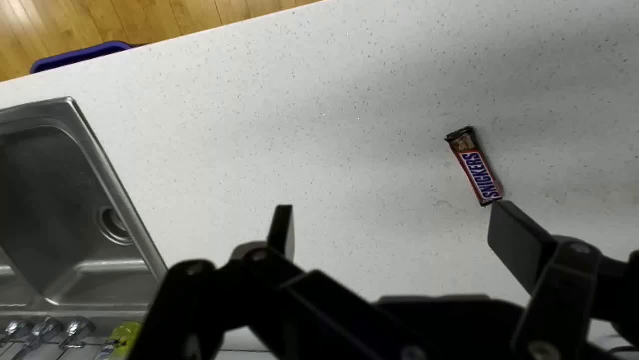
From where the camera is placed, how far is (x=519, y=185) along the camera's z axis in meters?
0.485

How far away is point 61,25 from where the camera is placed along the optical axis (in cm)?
174.3

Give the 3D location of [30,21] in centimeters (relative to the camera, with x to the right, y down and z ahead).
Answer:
(-140.6, -76.7, 176.6)

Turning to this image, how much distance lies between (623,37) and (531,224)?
0.385 meters

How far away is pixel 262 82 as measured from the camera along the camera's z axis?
49.5cm

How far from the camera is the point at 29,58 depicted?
1.868m

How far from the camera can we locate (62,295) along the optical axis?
86.3 centimetres

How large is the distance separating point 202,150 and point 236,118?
3.33 inches

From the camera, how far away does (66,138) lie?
2.165 ft

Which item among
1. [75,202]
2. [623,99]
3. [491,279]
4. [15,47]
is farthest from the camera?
[15,47]

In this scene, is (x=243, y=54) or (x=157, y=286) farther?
(x=157, y=286)

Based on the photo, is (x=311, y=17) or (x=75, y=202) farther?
(x=75, y=202)

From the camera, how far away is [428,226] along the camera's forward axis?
54.5 centimetres

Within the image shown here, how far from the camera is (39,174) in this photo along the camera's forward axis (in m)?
0.736

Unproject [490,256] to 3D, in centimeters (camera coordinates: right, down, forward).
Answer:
(25.1, 11.3, 54.7)

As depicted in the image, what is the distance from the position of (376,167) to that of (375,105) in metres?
0.090

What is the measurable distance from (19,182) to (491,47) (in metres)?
0.882

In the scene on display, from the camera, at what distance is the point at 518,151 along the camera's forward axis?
0.464 meters

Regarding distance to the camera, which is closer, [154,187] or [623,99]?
[623,99]

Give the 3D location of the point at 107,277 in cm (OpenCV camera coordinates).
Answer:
(-50.0, 22.6, 85.3)

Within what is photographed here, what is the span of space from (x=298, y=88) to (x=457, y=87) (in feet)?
0.659

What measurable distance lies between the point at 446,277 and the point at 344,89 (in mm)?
338

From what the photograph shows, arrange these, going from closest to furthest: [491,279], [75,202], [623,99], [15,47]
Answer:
[623,99], [491,279], [75,202], [15,47]
